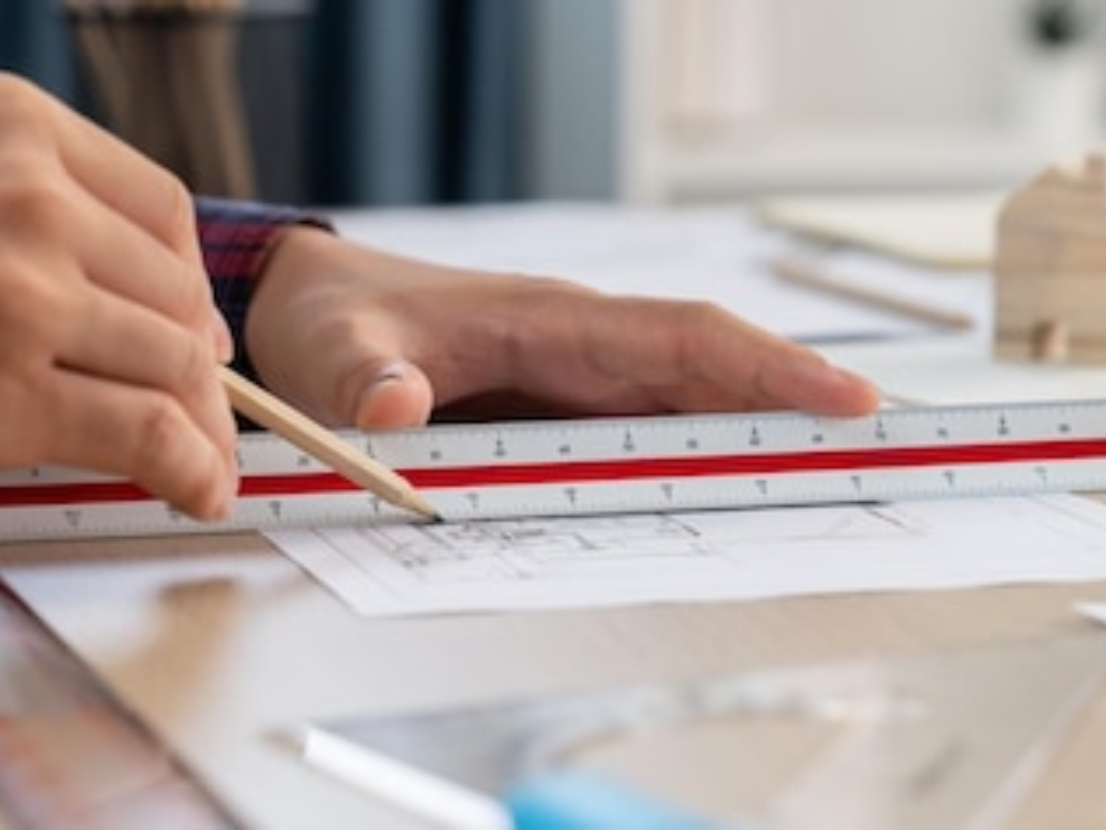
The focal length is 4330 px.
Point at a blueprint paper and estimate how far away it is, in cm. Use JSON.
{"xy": [736, 555], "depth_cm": 100.7}
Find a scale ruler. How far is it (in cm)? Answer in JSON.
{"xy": [610, 474], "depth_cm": 106.0}
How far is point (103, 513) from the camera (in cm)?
103.4
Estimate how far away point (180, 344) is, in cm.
99.8
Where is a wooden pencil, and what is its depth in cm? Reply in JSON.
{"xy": [323, 443], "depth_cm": 103.6}
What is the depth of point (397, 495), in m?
1.036
